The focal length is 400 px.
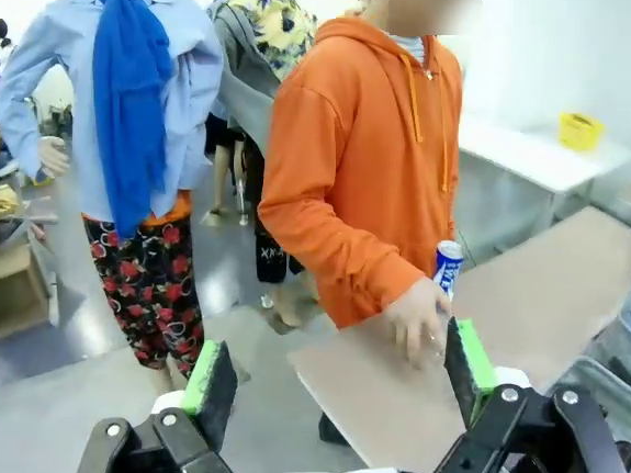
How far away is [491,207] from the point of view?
2.39m

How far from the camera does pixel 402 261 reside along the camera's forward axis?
60.6cm

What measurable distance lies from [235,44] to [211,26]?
0.606ft

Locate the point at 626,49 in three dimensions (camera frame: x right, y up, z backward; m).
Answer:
(2.595, 1.563, -2.319)

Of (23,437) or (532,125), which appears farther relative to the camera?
(532,125)

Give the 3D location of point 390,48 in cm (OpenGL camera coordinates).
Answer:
(12.5, 31.5, -61.1)

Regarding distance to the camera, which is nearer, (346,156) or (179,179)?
(346,156)

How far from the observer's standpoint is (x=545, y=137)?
6.889 feet

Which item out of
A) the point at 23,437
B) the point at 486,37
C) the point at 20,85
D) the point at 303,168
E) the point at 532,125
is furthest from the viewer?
the point at 532,125

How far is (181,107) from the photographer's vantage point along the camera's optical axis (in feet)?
3.01

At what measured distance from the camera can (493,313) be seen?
71.0 centimetres

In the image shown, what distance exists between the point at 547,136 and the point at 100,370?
2.74m

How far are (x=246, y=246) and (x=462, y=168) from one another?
1.40m

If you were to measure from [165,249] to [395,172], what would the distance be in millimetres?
651

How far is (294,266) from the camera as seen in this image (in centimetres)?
185.0

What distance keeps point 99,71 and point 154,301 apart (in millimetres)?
645

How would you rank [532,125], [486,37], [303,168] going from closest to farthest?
1. [303,168]
2. [486,37]
3. [532,125]

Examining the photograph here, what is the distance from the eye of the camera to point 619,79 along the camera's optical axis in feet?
8.11

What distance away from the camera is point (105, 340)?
1628 mm

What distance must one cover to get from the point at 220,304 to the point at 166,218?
3.371 ft

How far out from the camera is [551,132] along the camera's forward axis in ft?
7.37

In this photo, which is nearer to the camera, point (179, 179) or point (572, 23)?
point (179, 179)

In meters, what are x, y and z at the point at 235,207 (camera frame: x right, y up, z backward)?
(-0.561, 0.200, -2.747)
